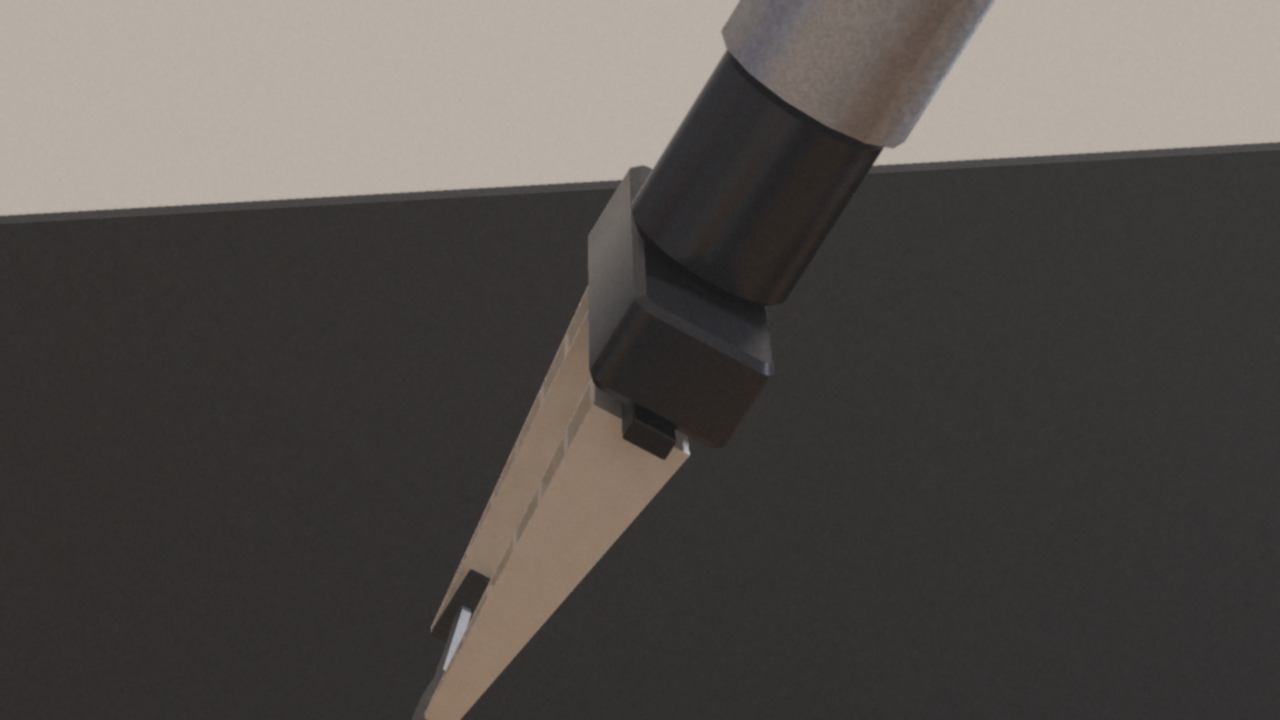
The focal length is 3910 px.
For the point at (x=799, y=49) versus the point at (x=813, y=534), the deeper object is the point at (x=813, y=534).
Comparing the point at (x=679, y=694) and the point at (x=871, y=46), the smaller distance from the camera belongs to the point at (x=871, y=46).
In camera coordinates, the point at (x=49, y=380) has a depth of 1.38 meters.
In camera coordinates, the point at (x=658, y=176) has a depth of 0.94 meters.
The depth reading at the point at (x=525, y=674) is 1.45 meters.
